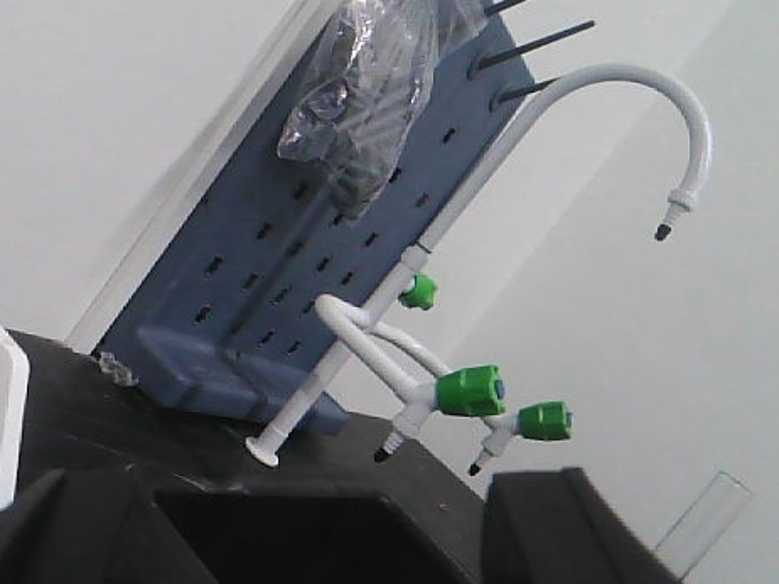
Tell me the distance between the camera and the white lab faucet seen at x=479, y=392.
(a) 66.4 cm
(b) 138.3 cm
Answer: a
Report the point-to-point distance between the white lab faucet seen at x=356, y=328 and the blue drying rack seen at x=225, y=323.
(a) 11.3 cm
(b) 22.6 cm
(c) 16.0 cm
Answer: b
